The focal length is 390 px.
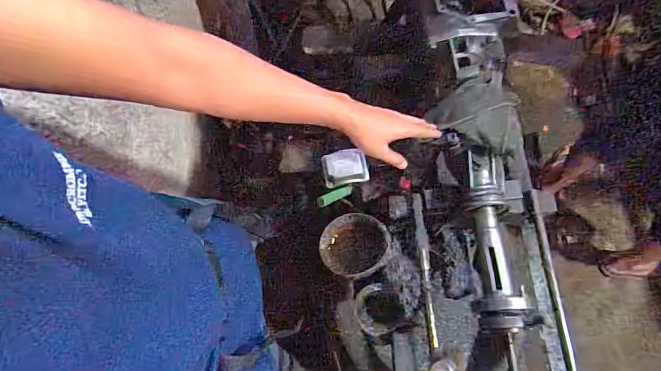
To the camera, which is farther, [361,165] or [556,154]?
[556,154]

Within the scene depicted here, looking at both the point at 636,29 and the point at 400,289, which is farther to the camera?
the point at 636,29

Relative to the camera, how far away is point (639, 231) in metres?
1.248

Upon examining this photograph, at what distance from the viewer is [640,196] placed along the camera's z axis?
1261mm

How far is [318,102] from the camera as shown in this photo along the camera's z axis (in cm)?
48.4

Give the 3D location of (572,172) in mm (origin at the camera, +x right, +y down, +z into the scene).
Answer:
(845, -47, 1353)

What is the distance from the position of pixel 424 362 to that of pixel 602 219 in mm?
1042

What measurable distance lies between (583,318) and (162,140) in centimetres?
146.6

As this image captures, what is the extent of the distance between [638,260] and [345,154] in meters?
1.112

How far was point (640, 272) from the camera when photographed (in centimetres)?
123.9

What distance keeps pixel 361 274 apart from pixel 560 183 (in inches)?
40.84

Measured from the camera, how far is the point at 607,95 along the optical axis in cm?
148.8

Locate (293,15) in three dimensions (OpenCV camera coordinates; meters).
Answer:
(-0.151, -0.706, 1.612)

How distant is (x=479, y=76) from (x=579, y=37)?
1.250 m

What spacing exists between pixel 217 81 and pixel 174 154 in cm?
87.6

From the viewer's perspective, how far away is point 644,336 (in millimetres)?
1216

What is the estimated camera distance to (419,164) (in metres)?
0.809

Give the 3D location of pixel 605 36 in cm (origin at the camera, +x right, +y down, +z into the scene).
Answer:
(109.0, -59.1, 153.6)

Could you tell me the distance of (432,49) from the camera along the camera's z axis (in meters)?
0.699

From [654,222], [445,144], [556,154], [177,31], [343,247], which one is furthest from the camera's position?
[556,154]

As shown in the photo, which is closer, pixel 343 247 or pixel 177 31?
pixel 177 31

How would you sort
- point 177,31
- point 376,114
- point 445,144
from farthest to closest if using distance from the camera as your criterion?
point 445,144, point 376,114, point 177,31

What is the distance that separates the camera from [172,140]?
1185mm
